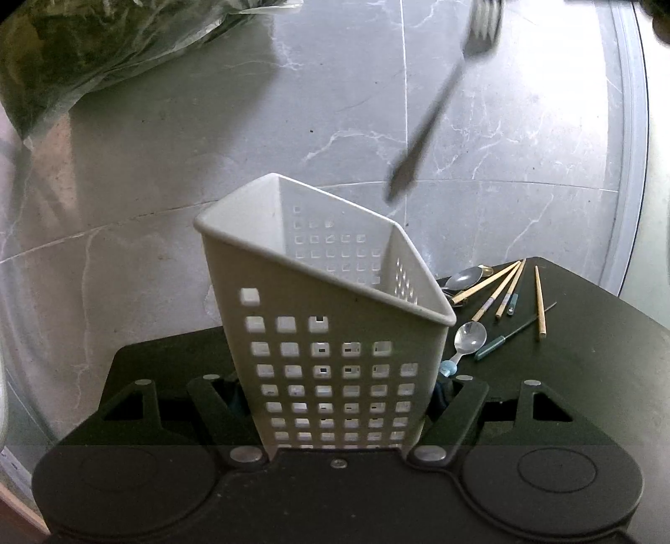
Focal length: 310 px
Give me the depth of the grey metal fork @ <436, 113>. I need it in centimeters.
Around 31.7 cm.
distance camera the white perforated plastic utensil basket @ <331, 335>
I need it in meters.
Close to 0.092 m.
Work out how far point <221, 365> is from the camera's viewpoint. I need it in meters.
It's about 0.273 m away.
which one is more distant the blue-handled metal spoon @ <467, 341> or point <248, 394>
the blue-handled metal spoon @ <467, 341>
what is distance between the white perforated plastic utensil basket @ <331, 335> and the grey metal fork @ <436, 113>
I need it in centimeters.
Best guess: 33.6 cm.
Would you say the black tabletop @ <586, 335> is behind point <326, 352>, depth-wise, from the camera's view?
Yes
